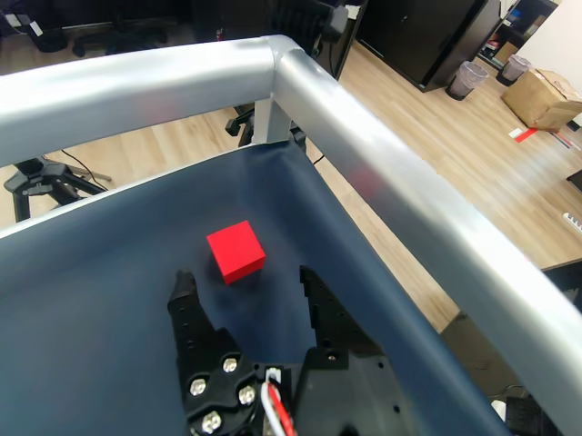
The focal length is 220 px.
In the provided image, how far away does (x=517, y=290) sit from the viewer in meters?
0.10

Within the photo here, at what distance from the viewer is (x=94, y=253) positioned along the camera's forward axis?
15.5 centimetres

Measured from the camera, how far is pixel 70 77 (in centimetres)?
11.0

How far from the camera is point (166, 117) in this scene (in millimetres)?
146

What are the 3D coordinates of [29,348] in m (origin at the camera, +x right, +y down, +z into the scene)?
(-0.148, 0.076, 0.126)

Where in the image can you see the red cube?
(235, 252)

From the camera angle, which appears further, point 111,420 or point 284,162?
point 284,162

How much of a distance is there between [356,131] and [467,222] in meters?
0.08

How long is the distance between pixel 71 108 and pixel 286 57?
5.15 inches

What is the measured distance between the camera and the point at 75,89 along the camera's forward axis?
0.11m

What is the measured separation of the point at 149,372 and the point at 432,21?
1.67 metres

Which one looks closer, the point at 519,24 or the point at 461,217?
the point at 461,217

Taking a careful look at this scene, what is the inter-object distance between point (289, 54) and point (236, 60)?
0.04 m

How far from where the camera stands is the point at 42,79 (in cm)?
10.5

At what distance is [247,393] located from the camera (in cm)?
7.3

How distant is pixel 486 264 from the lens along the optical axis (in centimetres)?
10.5

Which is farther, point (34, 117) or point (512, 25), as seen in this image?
point (512, 25)

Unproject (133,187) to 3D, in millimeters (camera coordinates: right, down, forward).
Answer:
(-123, -25, 181)

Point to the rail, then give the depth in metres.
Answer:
(391, 182), 0.125 metres
